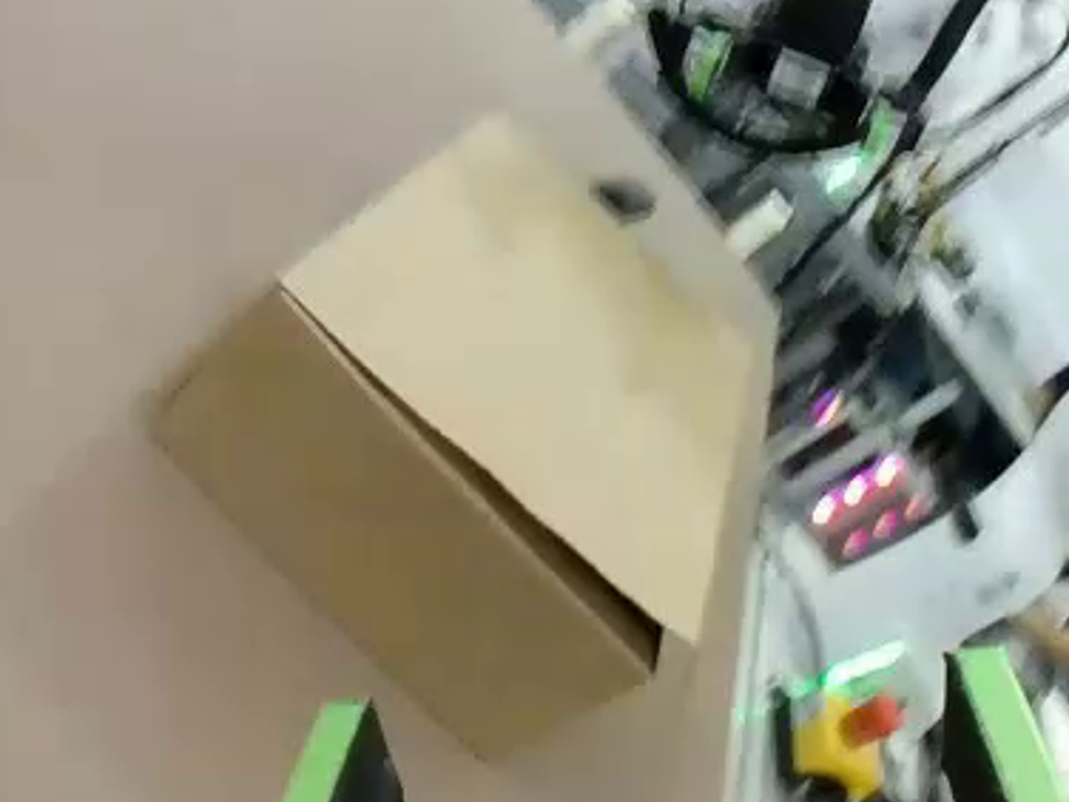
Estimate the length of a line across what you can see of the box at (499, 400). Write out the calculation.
Real span ≈ 18.7 cm
Edge pixels: (334, 234), (706, 607)
Apparent span = √((706 − 334)² + (607 − 234)²) = 527 px
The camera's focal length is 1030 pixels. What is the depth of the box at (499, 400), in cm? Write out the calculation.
Depth = focal length × real span / apparent span = 1030 × 18.7 / 527 = 36.5 cm
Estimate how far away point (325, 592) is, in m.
0.35
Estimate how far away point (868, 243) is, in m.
2.44
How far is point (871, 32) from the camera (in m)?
0.59
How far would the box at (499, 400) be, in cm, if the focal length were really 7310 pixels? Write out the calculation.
Depth = focal length × real span / apparent span = 7310 × 18.7 / 527 = 259.4 cm
